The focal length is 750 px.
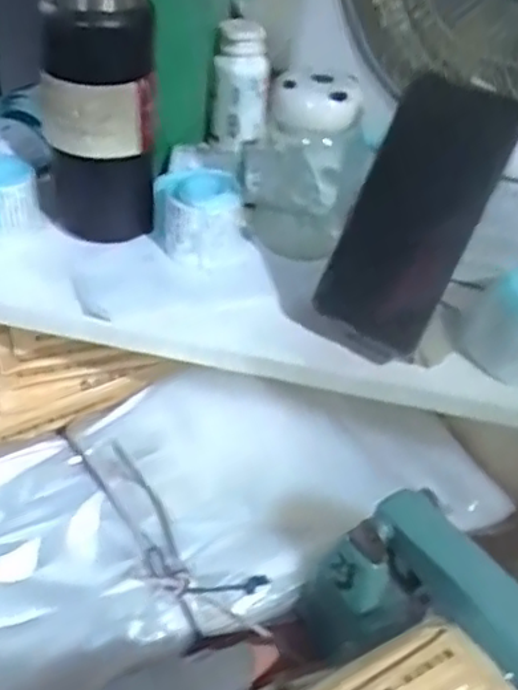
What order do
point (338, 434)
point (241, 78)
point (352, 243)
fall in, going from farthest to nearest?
point (241, 78) > point (338, 434) > point (352, 243)

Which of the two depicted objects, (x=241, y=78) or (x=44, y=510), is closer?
(x=44, y=510)

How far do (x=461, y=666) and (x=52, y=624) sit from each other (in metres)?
0.230

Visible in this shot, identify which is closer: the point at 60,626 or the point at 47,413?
the point at 60,626

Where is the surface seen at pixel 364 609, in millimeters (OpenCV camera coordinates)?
(60, 150, 424)

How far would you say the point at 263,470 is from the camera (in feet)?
1.741

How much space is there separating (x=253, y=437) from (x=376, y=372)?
11.0 centimetres

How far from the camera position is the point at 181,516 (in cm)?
49.7

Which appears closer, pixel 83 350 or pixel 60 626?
pixel 60 626

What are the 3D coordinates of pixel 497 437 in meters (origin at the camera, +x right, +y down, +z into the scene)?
(0.183, 0.071, 0.583)

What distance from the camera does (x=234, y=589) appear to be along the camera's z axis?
44.7 centimetres

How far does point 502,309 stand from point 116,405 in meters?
0.282

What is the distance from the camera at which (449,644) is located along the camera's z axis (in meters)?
0.368

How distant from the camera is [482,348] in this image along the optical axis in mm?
494

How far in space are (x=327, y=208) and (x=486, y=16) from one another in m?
0.182

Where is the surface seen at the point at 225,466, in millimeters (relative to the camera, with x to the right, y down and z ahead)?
(-24, 87, 533)

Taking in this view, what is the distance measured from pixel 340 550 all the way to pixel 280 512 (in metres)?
0.075

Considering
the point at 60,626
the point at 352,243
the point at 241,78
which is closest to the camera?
the point at 60,626

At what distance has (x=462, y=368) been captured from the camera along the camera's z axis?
0.501 meters

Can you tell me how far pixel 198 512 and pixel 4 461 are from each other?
14.1 cm

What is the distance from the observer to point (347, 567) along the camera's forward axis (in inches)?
17.10

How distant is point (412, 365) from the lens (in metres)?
0.499

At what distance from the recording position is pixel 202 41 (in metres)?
0.661
